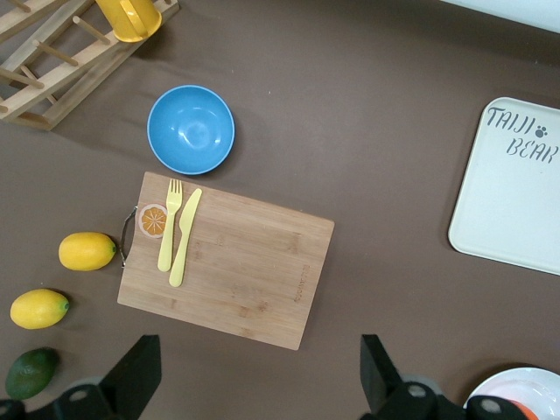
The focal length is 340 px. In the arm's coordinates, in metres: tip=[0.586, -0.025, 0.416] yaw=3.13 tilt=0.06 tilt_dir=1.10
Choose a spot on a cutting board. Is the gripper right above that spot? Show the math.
Cutting board: pixel (255, 253)
Going straight down, the gripper lands at: (283, 216)
Error right in the image ≈ -0.047 m
Error up in the image ≈ -0.062 m
Image right, in the arm's axes = (cos(yaw), sin(yaw)) = (cos(3.13), sin(3.13)) = (-1.000, 0.012)
Image up, in the arm's axes = (-sin(yaw), cos(yaw)) = (-0.012, -1.000)
Move = error right × image right + error up × image up = -0.047 × (-1.000, 0.012) + (-0.062) × (-0.012, -1.000) = (0.048, 0.061) m
New position = tip + move = (0.586, -0.025) + (0.048, 0.061) = (0.634, 0.036) m
Distance to move = √(0.048² + 0.061²) = 0.078 m
Lined up (within 0.02 m)? 0.078 ≥ 0.02, so no
